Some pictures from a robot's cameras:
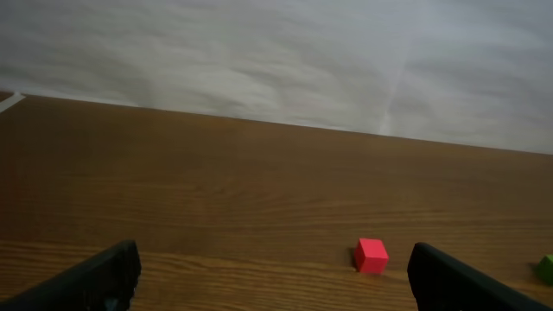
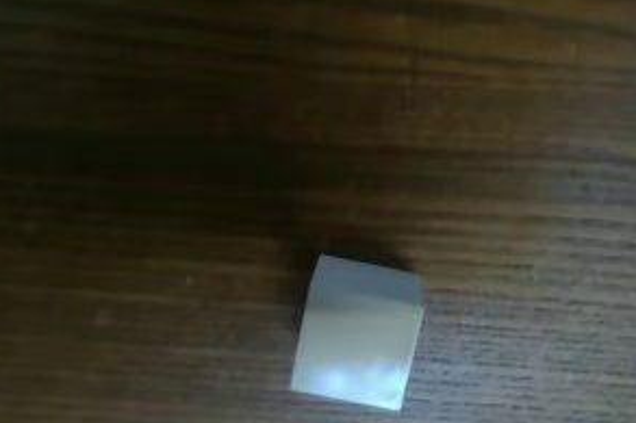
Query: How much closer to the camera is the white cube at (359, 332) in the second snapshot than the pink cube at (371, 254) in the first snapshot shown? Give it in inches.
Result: 5.4 inches
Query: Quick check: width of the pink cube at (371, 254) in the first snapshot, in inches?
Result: ~1.4 inches
